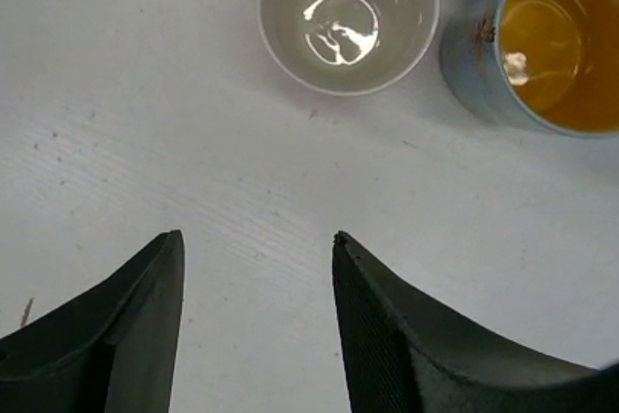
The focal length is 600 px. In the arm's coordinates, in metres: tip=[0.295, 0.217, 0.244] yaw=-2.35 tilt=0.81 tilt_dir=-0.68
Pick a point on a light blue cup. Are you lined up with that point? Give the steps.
Light blue cup: at (566, 32)
Going straight down, the gripper lands at: (297, 158)
Gap right in the picture ≈ 0.157 m
Gap up in the picture ≈ 0.075 m
Picture right, in the arm's axes = (cos(yaw), sin(yaw)) = (cos(-2.35), sin(-2.35)) = (-0.703, -0.711)
Picture up, in the arm's axes = (-sin(yaw), cos(yaw)) = (0.711, -0.703)
Move = gap right × picture right + gap up × picture up = 0.157 × (-0.703, -0.711) + 0.075 × (0.711, -0.703) = (-0.057, -0.164) m
Goal = tip + move = (0.295, 0.217) + (-0.057, -0.164) = (0.238, 0.053) m
Length of the move = √((-0.057)² + (-0.164)²) = 0.174 m
Lined up (within 0.02 m)? 0.174 ≥ 0.02, so no
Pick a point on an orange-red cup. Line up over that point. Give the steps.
Orange-red cup: at (349, 5)
Going straight down, the gripper lands at: (297, 158)
Gap right in the picture ≈ 0.032 m
Gap up in the picture ≈ 0.094 m
Picture right, in the arm's axes = (cos(yaw), sin(yaw)) = (cos(-2.35), sin(-2.35)) = (-0.703, -0.711)
Picture up, in the arm's axes = (-sin(yaw), cos(yaw)) = (0.711, -0.703)
Move = gap right × picture right + gap up × picture up = 0.032 × (-0.703, -0.711) + 0.094 × (0.711, -0.703) = (0.044, -0.089) m
Goal = tip + move = (0.295, 0.217) + (0.044, -0.089) = (0.339, 0.128) m
Length of the move = √(0.044² + (-0.089)²) = 0.099 m
Lined up before moving (within 0.02 m)? 0.099 ≥ 0.02, so no
